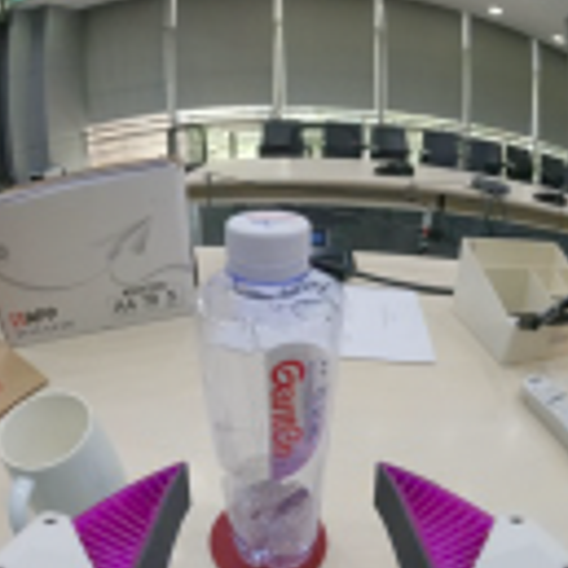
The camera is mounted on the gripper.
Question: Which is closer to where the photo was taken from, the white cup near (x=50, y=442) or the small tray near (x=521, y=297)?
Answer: white cup

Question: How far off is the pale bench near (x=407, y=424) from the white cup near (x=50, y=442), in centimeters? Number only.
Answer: 33.8

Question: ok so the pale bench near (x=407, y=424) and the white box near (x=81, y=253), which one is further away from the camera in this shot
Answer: white box

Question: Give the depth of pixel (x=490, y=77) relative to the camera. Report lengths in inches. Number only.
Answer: 178.1

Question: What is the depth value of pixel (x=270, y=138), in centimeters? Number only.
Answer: 446.4

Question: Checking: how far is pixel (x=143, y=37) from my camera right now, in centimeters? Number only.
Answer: 403.9

